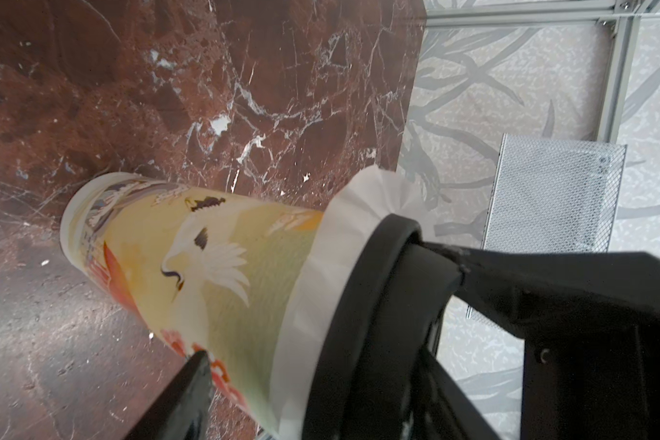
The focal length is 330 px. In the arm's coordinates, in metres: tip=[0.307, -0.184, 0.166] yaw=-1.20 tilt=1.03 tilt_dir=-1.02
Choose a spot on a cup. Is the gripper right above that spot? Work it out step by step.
Cup: at (206, 275)
Spot straight below the gripper: (108, 262)
Gap right in the picture ≈ -0.002 m
Gap up in the picture ≈ 0.017 m (measured in the arm's xy plane; from this camera angle, the point appears below the landing spot)
Picture right, in the arm's axes = (cos(yaw), sin(yaw)) = (cos(-1.20), sin(-1.20)) = (0.362, -0.932)
Picture up, in the arm's axes = (-sin(yaw), cos(yaw)) = (0.932, 0.362)
Move = gap right × picture right + gap up × picture up = -0.002 × (0.362, -0.932) + 0.017 × (0.932, 0.362) = (0.015, 0.008) m
Target = tip + move = (0.307, -0.184) + (0.015, 0.008) = (0.322, -0.176) m
Distance to move = √(0.015² + 0.008²) = 0.017 m
Lined up (within 0.02 m)? 0.017 < 0.02, so yes
